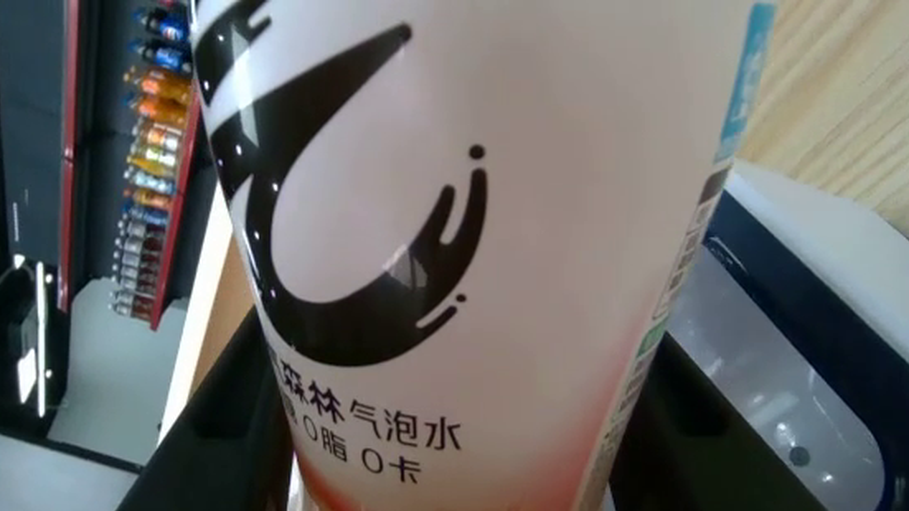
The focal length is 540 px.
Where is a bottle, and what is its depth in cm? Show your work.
Pixel: (152, 107)
Opposite edges: (126, 101), (185, 117)
Size in the image = √((185 − 126)² + (117 − 101)²) = 61 px
Real size ≈ 22.5 cm
Distance = focal length × real size / size in the image = 540 × 22.5 / 61 = 199.2 cm
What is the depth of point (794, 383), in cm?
10.4
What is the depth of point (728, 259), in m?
0.12
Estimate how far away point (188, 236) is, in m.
2.19
